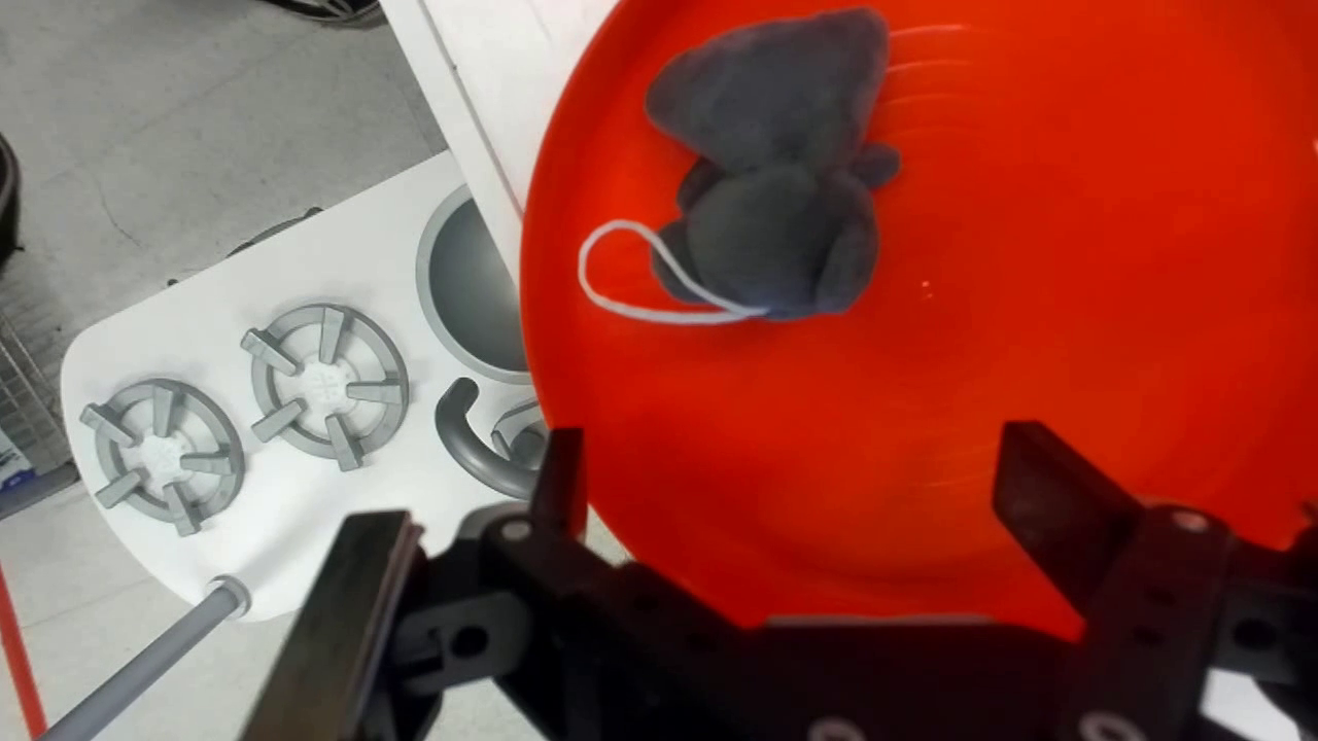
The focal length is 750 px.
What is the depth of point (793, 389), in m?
0.189
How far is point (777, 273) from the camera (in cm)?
13.8
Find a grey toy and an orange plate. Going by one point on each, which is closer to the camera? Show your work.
Grey toy: pixel (762, 99), depth ≈ 14.0 cm
Orange plate: pixel (1091, 300), depth ≈ 17.2 cm
Depths: 14.0 < 17.2
Closer to the camera: grey toy
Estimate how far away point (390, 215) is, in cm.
58.0
